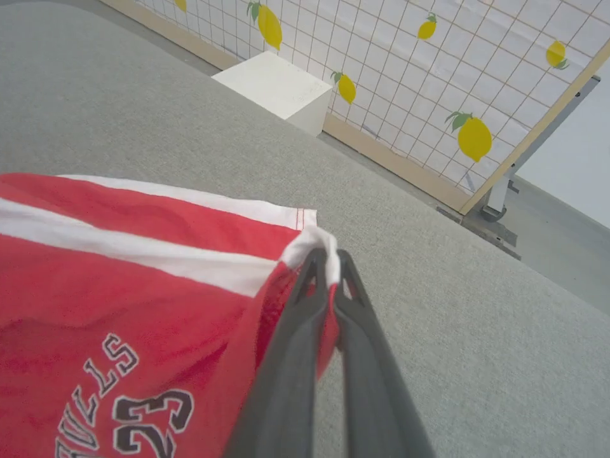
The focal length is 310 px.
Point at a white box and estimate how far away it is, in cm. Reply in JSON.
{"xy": [278, 89], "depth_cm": 76.0}
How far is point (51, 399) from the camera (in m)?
0.14
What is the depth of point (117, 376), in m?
0.14
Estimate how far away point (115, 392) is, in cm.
13.8
